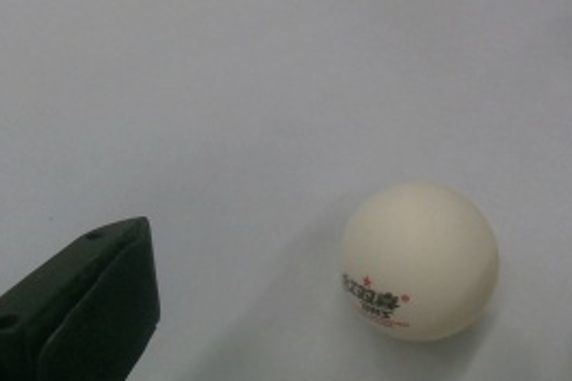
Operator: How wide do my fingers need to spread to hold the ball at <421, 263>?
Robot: Around 0.037 meters across.
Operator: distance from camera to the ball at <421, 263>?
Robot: Estimated at 0.104 meters.
